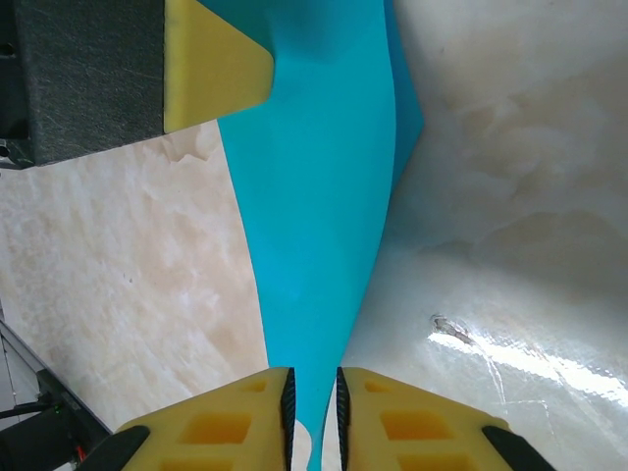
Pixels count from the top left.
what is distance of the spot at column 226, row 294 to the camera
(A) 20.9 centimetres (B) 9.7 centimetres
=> A
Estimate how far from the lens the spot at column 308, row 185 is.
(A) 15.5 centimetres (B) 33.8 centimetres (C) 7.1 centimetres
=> A
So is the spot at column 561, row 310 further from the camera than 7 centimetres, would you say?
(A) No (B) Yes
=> B
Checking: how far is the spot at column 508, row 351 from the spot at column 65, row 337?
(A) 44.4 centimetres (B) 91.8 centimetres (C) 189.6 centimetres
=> A
